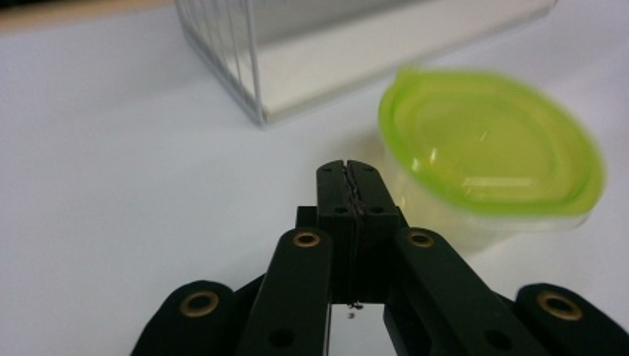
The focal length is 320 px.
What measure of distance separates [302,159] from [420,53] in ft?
0.531

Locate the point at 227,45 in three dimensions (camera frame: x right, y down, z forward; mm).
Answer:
(-75, -117, 283)

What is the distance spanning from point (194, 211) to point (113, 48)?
21.3 centimetres

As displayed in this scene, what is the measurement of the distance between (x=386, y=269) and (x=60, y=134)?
252mm

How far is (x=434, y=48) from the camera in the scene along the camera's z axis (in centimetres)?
29.9

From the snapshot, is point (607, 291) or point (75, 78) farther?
point (75, 78)

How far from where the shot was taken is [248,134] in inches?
9.21

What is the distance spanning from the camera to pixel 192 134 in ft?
0.760

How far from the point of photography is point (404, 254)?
2.66 inches

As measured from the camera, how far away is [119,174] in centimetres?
20.6

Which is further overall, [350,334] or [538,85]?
[538,85]

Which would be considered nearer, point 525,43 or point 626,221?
point 626,221

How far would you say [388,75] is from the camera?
0.282 m

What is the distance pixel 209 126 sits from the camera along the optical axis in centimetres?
23.7

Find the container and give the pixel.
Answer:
[490, 149]

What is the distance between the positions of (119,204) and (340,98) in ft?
0.577

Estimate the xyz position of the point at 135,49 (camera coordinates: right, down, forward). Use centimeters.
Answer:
(-16.6, -11.9, 29.8)

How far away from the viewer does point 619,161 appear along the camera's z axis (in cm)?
23.5
